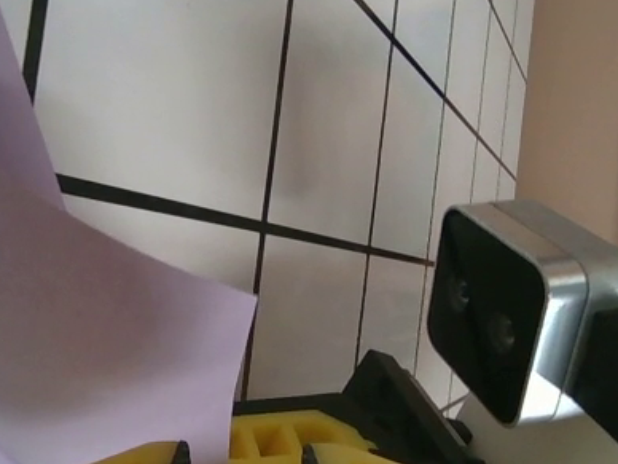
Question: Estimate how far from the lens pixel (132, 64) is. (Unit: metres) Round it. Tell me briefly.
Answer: The estimated depth of pixel (132, 64) from the camera is 0.15 m.

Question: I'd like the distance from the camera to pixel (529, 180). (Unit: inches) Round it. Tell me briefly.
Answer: From the viewpoint of this photo, pixel (529, 180) is 29 in away.

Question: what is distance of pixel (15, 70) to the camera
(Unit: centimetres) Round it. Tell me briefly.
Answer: From the lens, pixel (15, 70) is about 12 cm away.

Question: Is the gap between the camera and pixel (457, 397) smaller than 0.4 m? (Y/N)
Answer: N

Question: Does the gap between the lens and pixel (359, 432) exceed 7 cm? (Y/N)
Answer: Y

